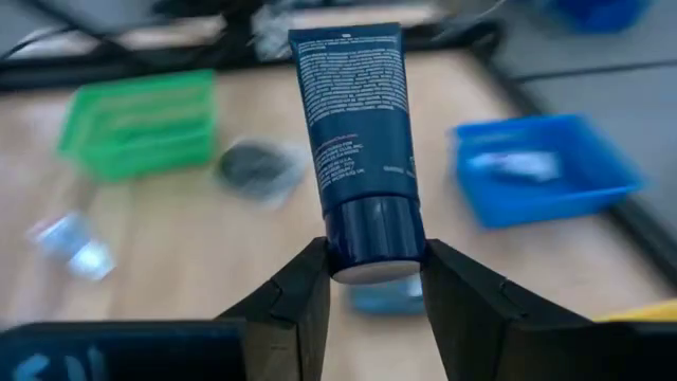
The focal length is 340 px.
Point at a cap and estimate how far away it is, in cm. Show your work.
Pixel: (374, 225)
Opposite edges: (329, 244), (423, 234)
Apparent span = √((423 − 329)² + (244 − 234)²) = 95 px
Actual span ≈ 2.6 cm
Depth = focal length × actual span ÷ apparent span = 340 × 2.6 ÷ 95 = 9.3 cm
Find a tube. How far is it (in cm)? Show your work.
Pixel: (349, 58)
Opposite edges: (344, 28), (373, 281)
Apparent span = √((373 − 344)² + (281 − 28)²) = 255 px
Actual span ≈ 8.0 cm
Depth = focal length × actual span ÷ apparent span = 340 × 8.0 ÷ 255 = 10.7 cm
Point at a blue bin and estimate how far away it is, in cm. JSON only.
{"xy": [596, 181], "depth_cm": 36.4}
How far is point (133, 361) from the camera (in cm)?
3.6
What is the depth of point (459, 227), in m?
0.354
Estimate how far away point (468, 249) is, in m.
0.337
